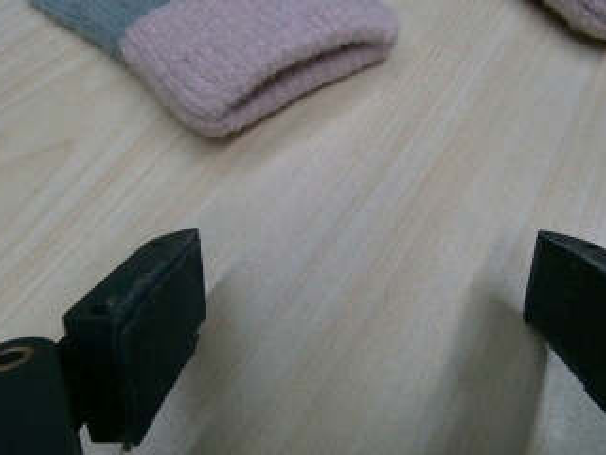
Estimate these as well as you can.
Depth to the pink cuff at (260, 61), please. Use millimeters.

Its depth is about 116 mm.

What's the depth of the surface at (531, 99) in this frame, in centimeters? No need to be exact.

The camera is 13 cm from the surface at (531, 99).

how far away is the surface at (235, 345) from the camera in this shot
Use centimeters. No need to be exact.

10 cm or so.

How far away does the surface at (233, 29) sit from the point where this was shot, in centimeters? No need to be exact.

12 cm or so.

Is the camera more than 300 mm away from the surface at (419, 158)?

No.

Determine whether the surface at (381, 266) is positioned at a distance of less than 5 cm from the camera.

No.

